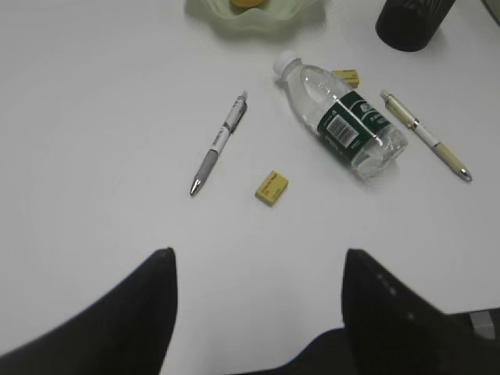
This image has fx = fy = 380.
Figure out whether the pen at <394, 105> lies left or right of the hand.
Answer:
Looks like right.
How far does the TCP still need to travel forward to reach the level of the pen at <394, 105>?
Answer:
Roughly 36.5 cm.
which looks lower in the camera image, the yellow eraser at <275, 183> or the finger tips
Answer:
In the camera image, the finger tips appear lower than the yellow eraser at <275, 183>.
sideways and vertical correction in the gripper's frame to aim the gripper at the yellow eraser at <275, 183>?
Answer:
The in-plane displacement from the gripper axis to the yellow eraser at <275, 183> amounts to 2.2 cm right and 8.1 cm down.
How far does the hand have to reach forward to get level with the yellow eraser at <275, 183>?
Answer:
Around 26.5 cm to go.
